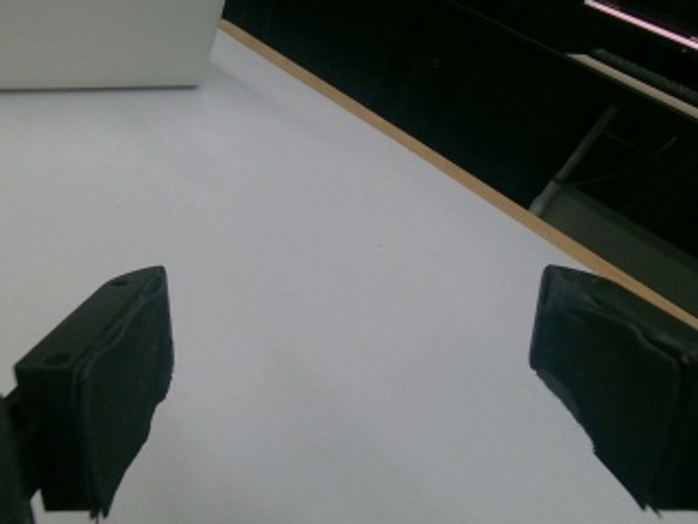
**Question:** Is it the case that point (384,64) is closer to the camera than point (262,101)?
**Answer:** No

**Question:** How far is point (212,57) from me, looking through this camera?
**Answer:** 0.476 m

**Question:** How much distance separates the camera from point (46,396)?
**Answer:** 0.059 m

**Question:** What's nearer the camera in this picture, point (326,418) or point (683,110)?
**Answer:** Point (326,418)

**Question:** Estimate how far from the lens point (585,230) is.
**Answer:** 1.652 m

